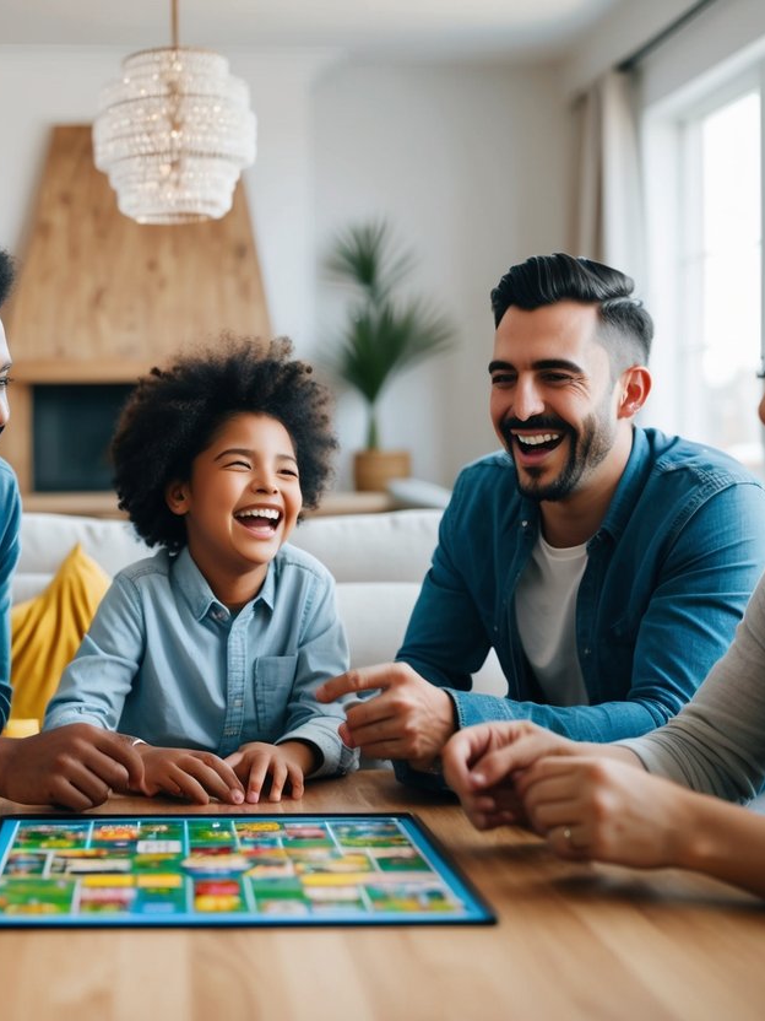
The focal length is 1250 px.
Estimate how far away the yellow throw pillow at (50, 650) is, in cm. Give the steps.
Edge pixels: (90, 556), (5, 732)
Real size ≈ 40.3 cm
Size in pixels = sqrt((90 - 5)^2 + (732 - 556)^2) = 195 px
Depth = focal length * real size / size in pixels = 1250 * 40.3 / 195 = 258.3 cm
